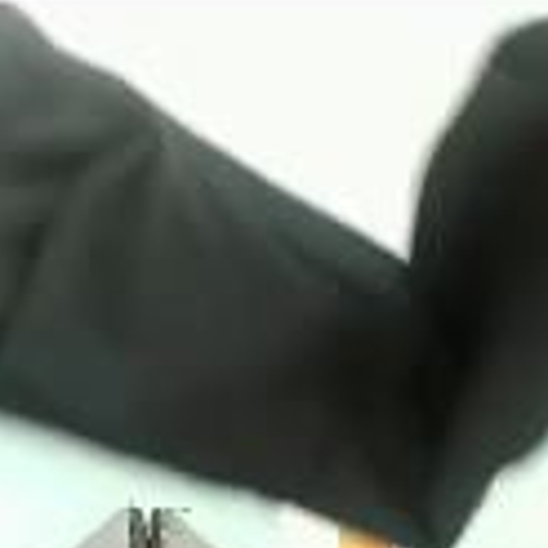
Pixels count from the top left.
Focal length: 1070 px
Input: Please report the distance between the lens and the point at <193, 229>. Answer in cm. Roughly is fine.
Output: It's 52 centimetres away.
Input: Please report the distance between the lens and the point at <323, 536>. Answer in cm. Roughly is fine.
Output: It's 54 centimetres away.
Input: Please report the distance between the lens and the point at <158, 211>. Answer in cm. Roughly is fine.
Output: It's 51 centimetres away.
